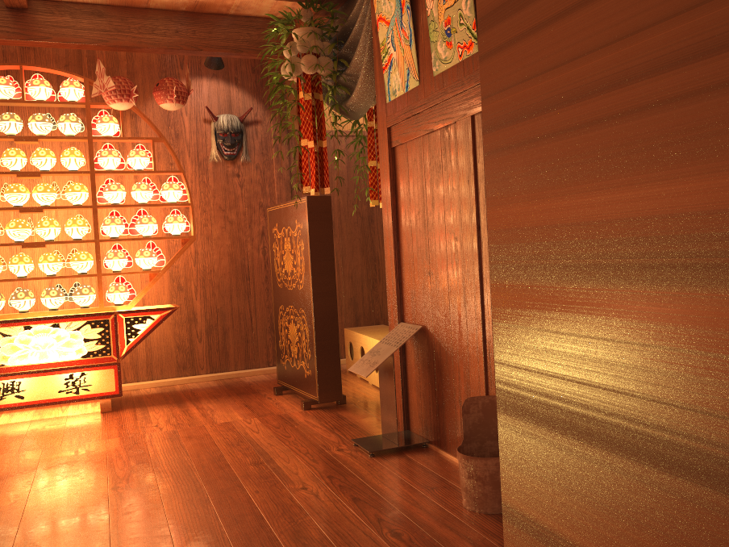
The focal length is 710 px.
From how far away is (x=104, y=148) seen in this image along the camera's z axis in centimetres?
484

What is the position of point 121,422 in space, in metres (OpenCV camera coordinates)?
(-1.41, 0.86, 4.24)

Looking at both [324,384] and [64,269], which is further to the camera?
[64,269]

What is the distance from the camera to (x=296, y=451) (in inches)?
132

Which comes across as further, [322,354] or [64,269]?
[64,269]

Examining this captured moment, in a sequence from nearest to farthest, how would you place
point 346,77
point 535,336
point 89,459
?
point 535,336
point 89,459
point 346,77

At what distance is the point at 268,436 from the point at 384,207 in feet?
4.28

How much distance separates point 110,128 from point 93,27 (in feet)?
2.05

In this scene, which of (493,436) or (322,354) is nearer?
(493,436)

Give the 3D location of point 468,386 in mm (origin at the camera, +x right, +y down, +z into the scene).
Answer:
(424, 460, 2874)

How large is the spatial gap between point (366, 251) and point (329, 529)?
12.4 feet

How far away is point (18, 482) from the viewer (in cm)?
318

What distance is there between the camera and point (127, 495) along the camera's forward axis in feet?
9.48

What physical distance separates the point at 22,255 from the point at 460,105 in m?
3.14

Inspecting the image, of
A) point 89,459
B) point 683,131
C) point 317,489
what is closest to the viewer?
point 683,131

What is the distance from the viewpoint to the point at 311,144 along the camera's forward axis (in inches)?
167

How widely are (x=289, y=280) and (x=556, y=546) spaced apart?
420 centimetres

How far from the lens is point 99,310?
472 cm

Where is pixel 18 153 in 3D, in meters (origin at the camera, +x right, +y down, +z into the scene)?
(-2.14, -0.74, 4.56)

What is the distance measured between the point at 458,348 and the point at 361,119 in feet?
11.3

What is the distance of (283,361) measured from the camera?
186 inches

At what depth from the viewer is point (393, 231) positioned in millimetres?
3466

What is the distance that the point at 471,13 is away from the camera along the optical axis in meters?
2.59
